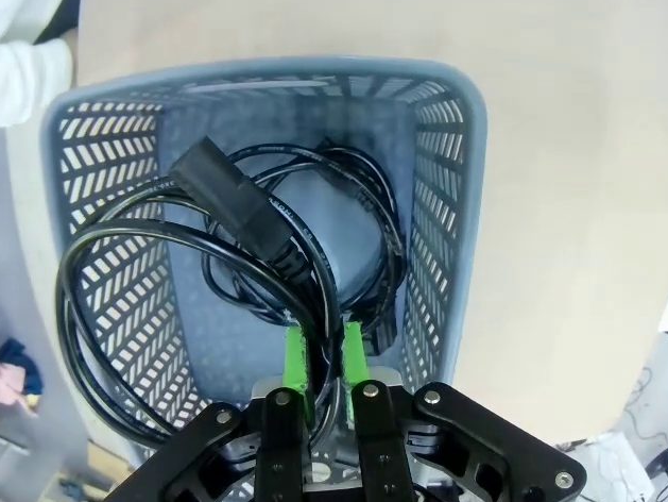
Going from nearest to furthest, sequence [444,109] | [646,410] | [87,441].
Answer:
1. [444,109]
2. [646,410]
3. [87,441]

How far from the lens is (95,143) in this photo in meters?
0.201

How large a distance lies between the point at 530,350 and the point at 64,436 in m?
2.567

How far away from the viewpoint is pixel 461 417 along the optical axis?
0.093m

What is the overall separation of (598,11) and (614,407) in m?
0.434

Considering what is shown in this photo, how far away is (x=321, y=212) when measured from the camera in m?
0.293

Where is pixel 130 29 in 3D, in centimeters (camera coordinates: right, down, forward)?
(-16.7, -18.2, 24.8)

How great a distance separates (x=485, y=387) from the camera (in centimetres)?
34.9

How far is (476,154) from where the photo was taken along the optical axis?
0.154 m

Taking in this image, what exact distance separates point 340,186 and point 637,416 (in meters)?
2.230

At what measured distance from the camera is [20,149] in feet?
3.796

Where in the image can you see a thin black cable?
(123, 227)

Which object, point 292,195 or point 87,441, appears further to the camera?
point 87,441

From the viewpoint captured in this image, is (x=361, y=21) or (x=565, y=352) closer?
(x=361, y=21)

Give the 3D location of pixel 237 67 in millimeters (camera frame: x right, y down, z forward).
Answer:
(-41, -78, 148)

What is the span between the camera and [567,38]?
0.232 m

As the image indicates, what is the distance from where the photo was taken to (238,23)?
0.247m

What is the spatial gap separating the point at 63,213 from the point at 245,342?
20.5 centimetres
